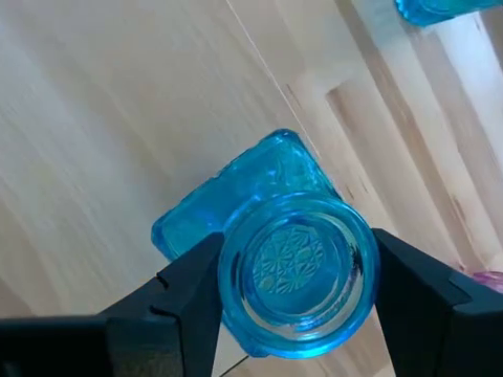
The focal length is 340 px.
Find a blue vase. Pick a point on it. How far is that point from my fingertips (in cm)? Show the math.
Where the fingertips would meet: pixel (294, 247), depth ≈ 10.9 cm
Blue vase: pixel (299, 263), depth ≈ 9.5 cm
Forward = object depth - fingertip depth = 9.5 - 10.9 = -1.4 cm
Right of the fingertips ≈ 0.0 cm
Down from the fingertips ≈ 0.2 cm
Straight-line distance = √(forward² + right² + down²) = √((-1.4)² + 0.0² + 0.2²) = 1.4 cm
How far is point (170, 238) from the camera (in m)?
0.117
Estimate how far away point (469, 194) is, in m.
0.315
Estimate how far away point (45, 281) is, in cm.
19.7
